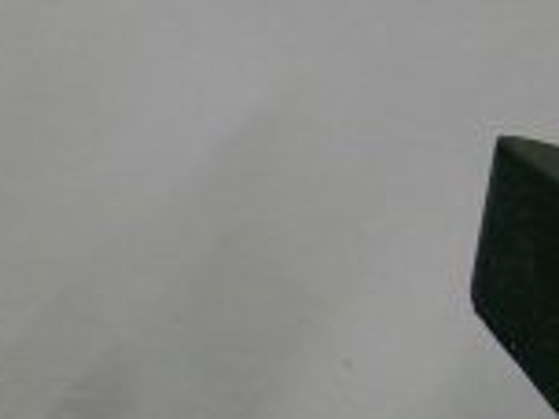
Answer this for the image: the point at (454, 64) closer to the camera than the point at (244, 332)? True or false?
False.
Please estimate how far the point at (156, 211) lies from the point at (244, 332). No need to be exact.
3 centimetres.
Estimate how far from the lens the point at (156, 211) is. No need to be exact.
17 centimetres.
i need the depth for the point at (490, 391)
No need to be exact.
17 centimetres.
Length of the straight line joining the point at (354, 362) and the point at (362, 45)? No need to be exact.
8 centimetres.
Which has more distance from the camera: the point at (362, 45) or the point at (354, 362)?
The point at (362, 45).
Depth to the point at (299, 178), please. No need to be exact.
18 centimetres.
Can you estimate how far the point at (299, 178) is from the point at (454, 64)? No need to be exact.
5 centimetres.
